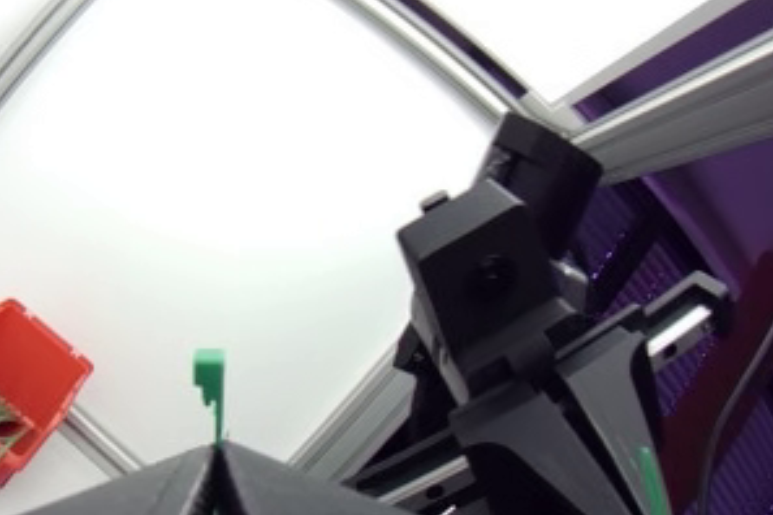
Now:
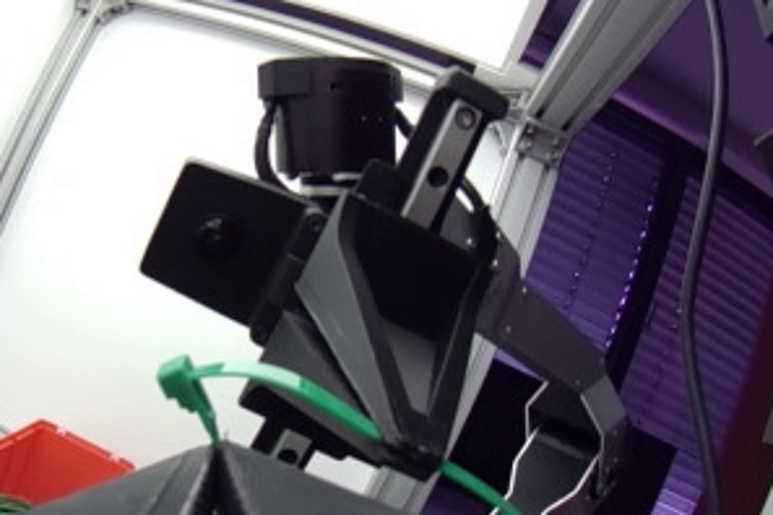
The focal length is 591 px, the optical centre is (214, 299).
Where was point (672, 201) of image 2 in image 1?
[633, 257]
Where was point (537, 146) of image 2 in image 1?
hidden
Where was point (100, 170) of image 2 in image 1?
[131, 63]
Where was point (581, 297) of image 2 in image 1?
hidden
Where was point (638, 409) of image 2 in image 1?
hidden
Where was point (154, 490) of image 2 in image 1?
on the gripper
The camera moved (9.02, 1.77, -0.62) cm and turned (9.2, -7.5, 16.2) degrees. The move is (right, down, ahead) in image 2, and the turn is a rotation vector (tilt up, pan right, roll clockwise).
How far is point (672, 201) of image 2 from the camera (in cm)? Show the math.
In image 1: (633, 257)
Lens distortion: too large to triangulate
Depth by eye ≈ 203.4 cm
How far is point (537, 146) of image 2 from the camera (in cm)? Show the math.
In image 1: hidden, so can't triangulate
Depth by eye ≈ 69.0 cm
